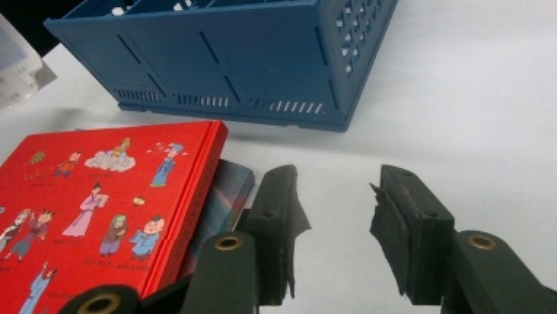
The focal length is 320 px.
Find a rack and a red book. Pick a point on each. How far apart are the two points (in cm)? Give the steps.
Rack: at (241, 53), depth ≈ 20.7 cm
Red book: at (102, 206), depth ≈ 18.5 cm
Gap in the image plane ≈ 12.5 cm
Depth gap = 20.7 − 18.5 = 2.2 cm
Straight-line distance = √(gap in the image plane² + depth gap²) = √(12.5² + 2.2²) = 12.7 cm
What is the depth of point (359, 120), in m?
0.237
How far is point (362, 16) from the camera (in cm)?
23.2
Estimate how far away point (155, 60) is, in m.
0.247
